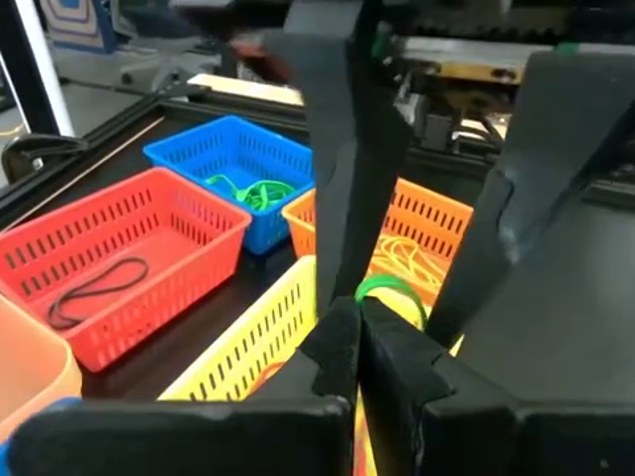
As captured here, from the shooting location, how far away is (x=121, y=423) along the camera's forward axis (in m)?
0.03

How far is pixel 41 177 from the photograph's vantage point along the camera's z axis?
1.377ft

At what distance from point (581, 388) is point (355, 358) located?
0.29 metres

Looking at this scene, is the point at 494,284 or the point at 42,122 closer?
the point at 494,284

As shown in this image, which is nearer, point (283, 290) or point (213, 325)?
point (283, 290)

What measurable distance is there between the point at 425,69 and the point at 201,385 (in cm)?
18.7

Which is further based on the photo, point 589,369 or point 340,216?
point 589,369

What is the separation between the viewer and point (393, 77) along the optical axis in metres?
0.13

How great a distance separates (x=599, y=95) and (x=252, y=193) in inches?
13.79

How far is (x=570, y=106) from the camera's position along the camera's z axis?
0.281 feet

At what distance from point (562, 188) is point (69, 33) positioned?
11.954ft

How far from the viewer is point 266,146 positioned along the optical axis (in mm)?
441

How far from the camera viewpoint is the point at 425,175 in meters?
0.50

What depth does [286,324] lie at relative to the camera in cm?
28.4

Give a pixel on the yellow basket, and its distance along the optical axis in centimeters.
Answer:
(245, 347), 25.0 centimeters

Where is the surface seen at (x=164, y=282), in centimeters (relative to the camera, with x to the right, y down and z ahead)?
(-9.7, 2.8, 27.3)

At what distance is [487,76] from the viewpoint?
4.36 inches

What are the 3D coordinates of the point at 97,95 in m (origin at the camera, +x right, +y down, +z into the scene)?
(-1.329, -0.857, 2.579)

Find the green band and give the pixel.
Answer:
[392, 294]
